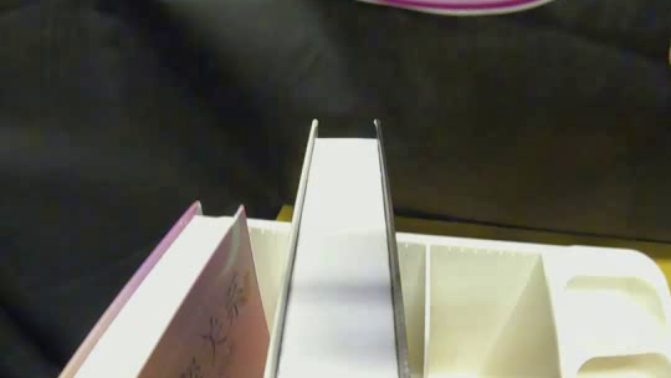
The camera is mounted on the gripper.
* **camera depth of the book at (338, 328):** 11.3 centimetres.
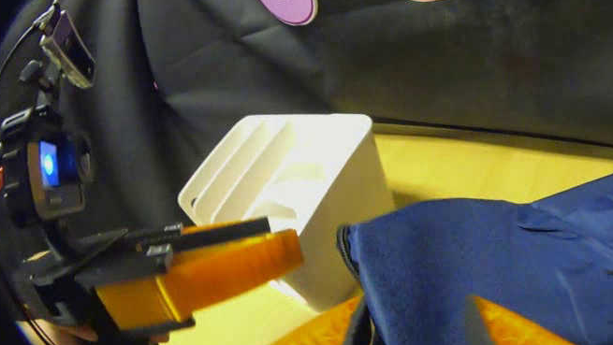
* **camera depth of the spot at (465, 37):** 35.9 centimetres.
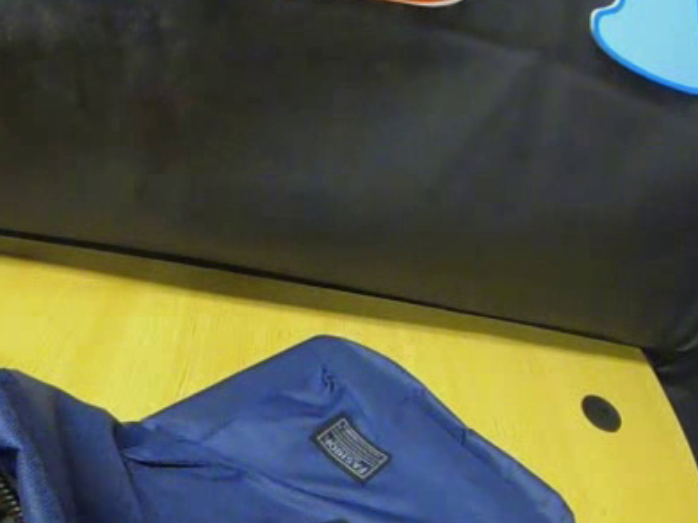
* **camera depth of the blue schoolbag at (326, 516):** 33.9 centimetres.
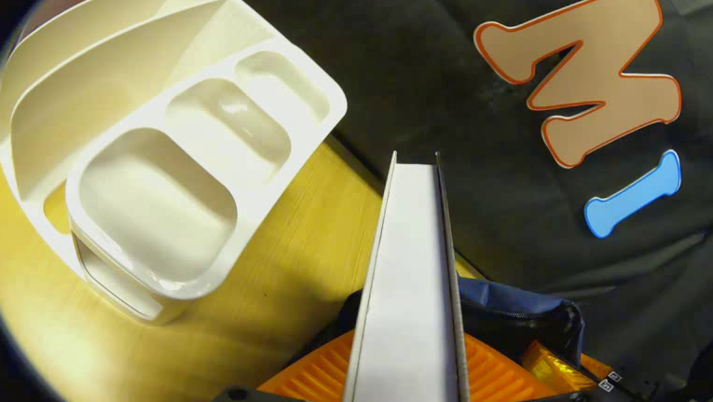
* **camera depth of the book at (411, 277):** 11.9 centimetres.
